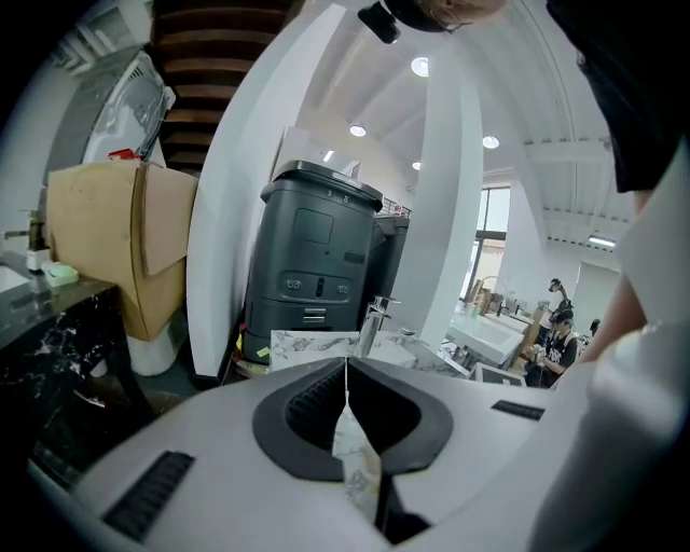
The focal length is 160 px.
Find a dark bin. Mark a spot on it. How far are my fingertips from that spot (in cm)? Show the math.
Where the fingertips would meet: pixel (356, 352), depth ~ 11.0 cm
Dark bin: pixel (313, 270), depth ~ 67.1 cm
Ahead = object depth - fingertip depth = 67.1 - 11.0 = 56.1 cm
Right of the fingertips ~ -14.0 cm
Down from the fingertips ~ -8.6 cm
Distance = sqrt(ahead**2 + right**2 + down**2) = sqrt(56.1**2 + (-14.0)**2 + (-8.6)**2) = 58.5 cm
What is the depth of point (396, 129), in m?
3.694
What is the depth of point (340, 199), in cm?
65.1
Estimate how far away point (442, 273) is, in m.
0.556
